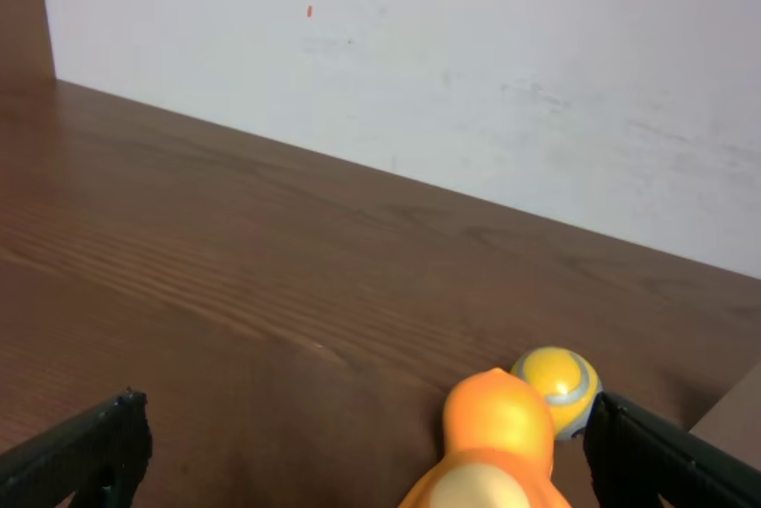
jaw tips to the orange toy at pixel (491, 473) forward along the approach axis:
6.8 cm
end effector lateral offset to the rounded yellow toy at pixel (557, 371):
12.1 cm right
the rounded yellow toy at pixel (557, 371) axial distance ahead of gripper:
15.1 cm
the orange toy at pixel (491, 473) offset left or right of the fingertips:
5.8 cm right
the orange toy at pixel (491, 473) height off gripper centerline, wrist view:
10.3 cm down
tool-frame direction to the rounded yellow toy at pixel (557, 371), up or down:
down
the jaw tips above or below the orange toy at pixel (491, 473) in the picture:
above
